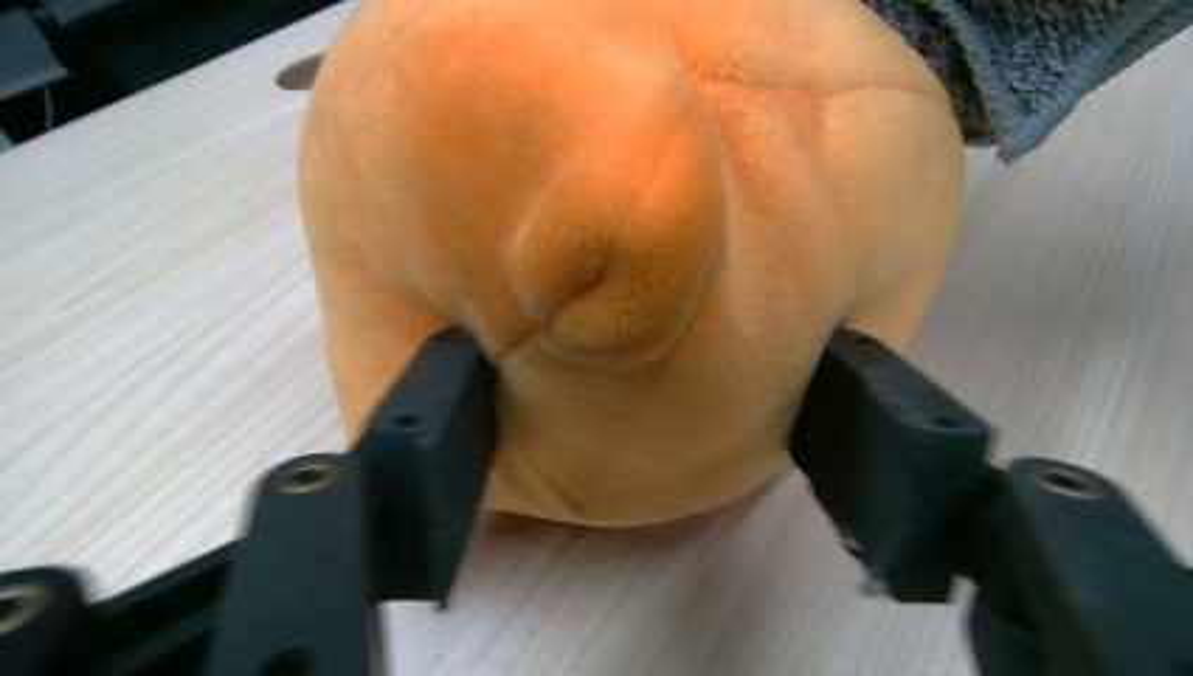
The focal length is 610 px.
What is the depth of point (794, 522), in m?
0.14
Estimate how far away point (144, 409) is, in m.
0.18
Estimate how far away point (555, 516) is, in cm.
10.6
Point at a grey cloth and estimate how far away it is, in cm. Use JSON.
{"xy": [1019, 54], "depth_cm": 11.9}
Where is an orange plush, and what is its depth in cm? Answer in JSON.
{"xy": [631, 184], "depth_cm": 7.2}
